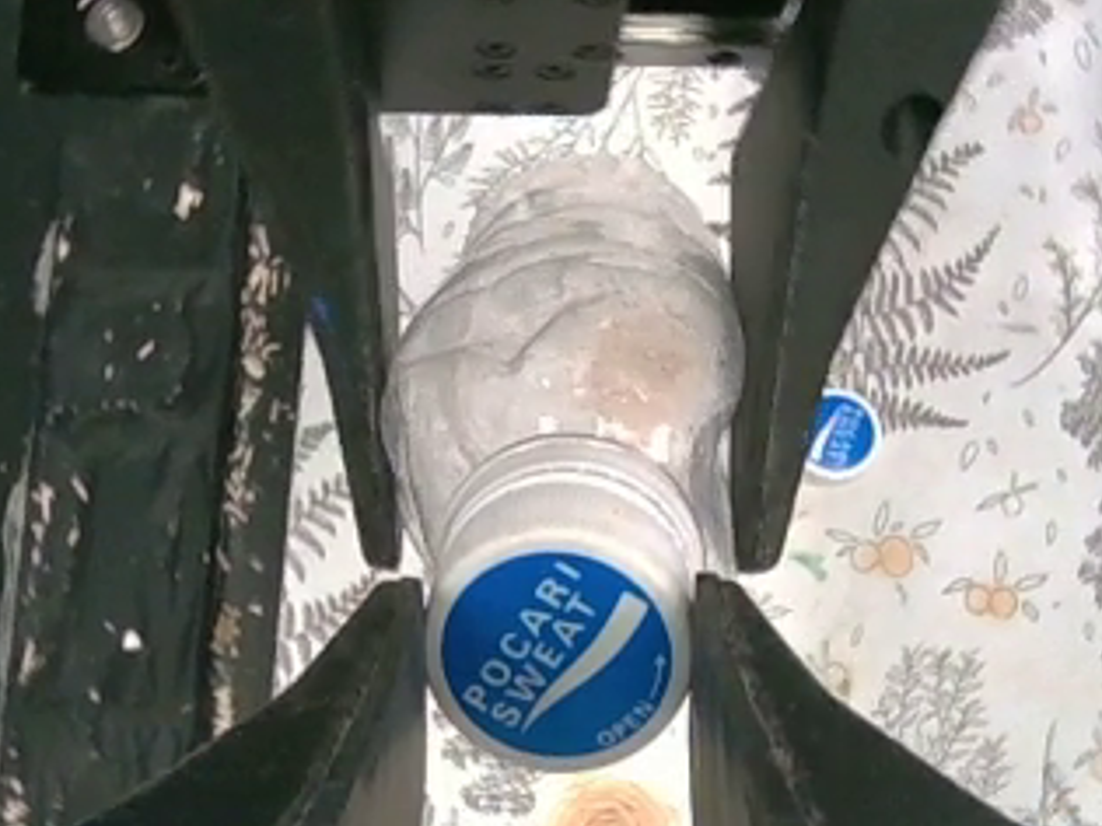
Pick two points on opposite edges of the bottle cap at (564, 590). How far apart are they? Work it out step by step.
Real span ≈ 3.8 cm
Endpoints: (542, 768), (584, 438)
Span in the image = √((584 - 542)² + (768 - 438)²) = 333 px
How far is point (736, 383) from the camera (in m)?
0.198
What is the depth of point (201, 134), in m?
0.478
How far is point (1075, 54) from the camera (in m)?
0.471
